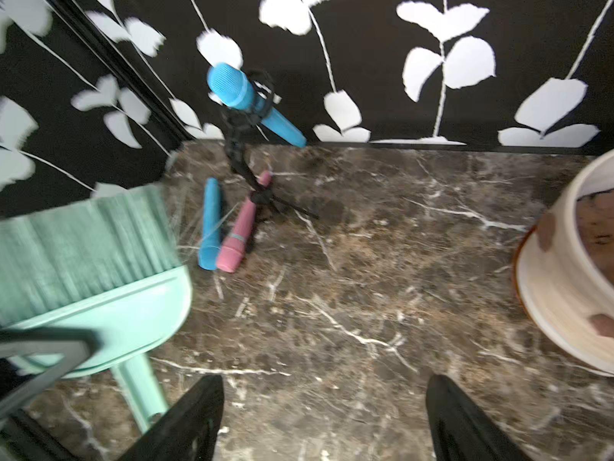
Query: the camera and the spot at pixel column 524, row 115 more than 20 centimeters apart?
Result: yes
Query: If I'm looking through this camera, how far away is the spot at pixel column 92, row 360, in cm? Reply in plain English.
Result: From where the picture was taken, the spot at pixel column 92, row 360 is about 19.9 centimeters away.
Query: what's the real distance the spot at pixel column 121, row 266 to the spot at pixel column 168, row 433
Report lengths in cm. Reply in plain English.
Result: The Euclidean distance from the spot at pixel column 121, row 266 to the spot at pixel column 168, row 433 measures 16.4 centimeters.
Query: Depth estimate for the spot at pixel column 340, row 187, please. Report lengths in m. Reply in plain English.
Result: The spot at pixel column 340, row 187 appears at a camera distance of 0.554 meters.
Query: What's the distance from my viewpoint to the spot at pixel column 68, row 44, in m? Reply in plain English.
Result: The camera sees the spot at pixel column 68, row 44 at a depth of 0.593 meters.
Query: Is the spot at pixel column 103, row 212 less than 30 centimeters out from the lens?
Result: yes
